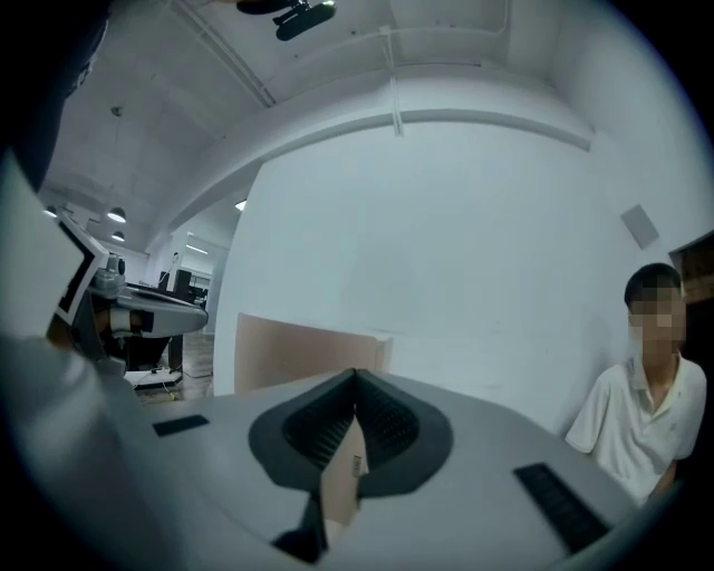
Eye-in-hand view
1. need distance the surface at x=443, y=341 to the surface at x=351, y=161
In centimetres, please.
Somewhere around 91.0 centimetres.
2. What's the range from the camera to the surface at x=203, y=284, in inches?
It's 144.6 inches away.
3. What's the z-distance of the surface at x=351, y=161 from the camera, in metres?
Its depth is about 0.742 metres.
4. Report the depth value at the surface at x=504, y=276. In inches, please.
Depth: 17.7 inches.
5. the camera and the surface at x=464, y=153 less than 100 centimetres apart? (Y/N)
Y
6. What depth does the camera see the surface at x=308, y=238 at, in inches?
Roughly 28.4 inches from the viewpoint.
